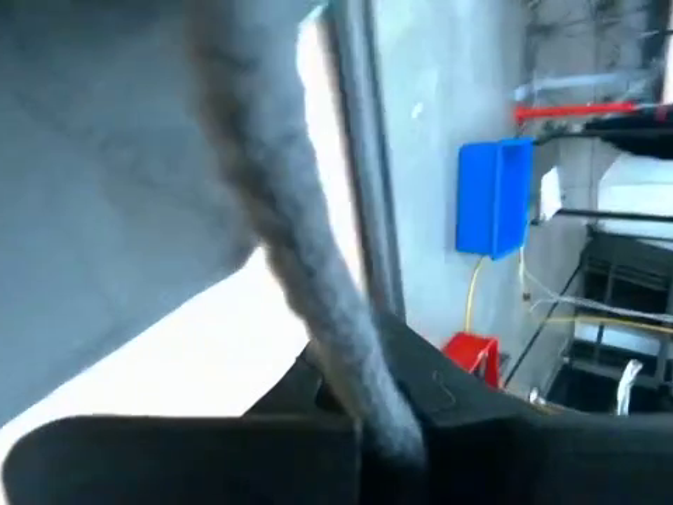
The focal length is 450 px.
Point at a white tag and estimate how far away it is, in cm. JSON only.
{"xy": [551, 197], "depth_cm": 302.3}
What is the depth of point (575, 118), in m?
3.033
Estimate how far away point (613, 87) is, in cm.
261.9
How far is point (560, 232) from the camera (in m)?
3.825
